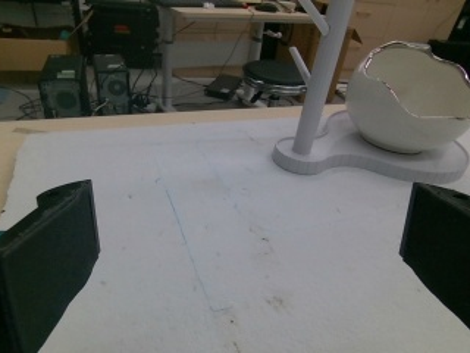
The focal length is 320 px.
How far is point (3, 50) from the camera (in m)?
1.971
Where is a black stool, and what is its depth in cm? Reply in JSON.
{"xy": [272, 77], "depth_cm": 127.4}
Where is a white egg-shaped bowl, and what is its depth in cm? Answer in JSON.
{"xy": [413, 99], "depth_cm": 40.0}
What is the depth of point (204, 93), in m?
2.325
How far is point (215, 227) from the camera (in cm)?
25.6
